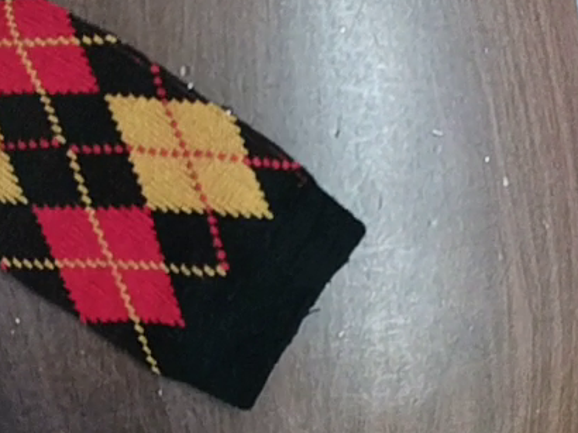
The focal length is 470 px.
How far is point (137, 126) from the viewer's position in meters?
0.131

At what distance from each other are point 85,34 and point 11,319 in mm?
89

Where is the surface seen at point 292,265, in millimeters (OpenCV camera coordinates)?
(1, 15, 142)

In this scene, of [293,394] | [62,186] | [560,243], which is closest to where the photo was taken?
[62,186]

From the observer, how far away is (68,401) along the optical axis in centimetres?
13.4

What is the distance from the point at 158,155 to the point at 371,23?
0.273ft

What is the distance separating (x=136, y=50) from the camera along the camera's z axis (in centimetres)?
13.4

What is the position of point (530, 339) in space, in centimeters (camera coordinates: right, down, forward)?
(9.6, 4.9, 16.8)

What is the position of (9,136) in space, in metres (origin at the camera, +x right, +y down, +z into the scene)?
(-0.083, -0.024, 0.123)

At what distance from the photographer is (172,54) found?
0.138 meters

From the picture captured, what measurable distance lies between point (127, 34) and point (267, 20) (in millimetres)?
44

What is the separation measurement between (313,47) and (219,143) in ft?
0.148

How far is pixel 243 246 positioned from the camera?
0.137 m

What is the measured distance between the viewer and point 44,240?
12.7 centimetres

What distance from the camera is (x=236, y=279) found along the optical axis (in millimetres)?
137

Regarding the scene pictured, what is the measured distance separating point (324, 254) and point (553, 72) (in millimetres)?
122

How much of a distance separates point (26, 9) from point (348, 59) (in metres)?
0.105

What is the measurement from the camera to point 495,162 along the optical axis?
16.2 centimetres

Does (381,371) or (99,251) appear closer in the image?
(99,251)

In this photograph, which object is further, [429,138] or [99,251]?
[429,138]

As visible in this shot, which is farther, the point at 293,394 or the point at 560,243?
the point at 560,243

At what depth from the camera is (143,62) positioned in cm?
13.1

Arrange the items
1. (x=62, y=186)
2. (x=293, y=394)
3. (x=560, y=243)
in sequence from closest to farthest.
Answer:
1. (x=62, y=186)
2. (x=293, y=394)
3. (x=560, y=243)
